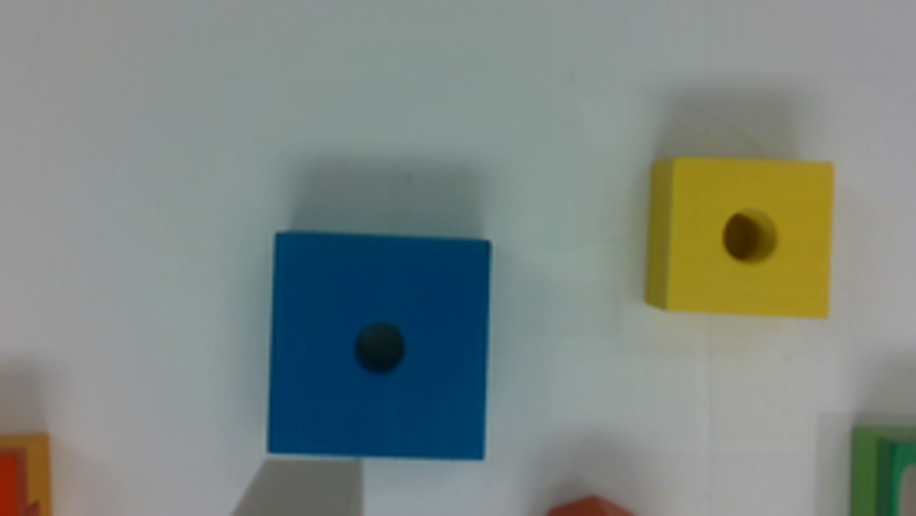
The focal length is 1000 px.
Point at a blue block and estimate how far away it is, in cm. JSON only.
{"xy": [349, 396], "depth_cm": 31.9}
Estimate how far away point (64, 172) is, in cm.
34.6
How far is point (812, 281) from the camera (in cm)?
32.0
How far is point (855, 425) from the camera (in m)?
0.347
